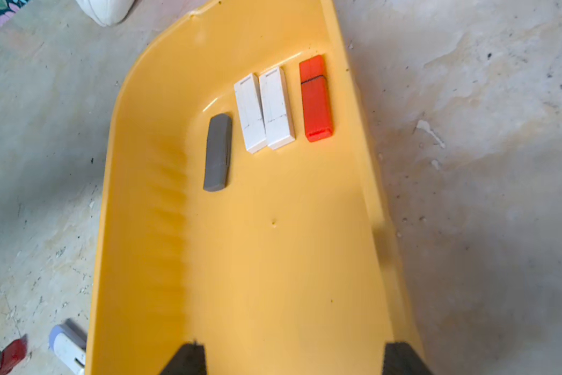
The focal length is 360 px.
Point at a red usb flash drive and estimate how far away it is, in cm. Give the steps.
Location: (318, 121)
Opposite edges: (309, 59), (320, 139)
Span in pixels = sqrt((320 - 309)**2 + (139 - 59)**2) = 81 px
Physical span ~ 5.4 cm
Distance from the camera = focal length * physical span / span in pixels = 360 * 5.4 / 81 = 24.0 cm
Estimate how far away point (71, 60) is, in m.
0.458
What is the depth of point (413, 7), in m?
0.220
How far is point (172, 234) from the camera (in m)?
0.241
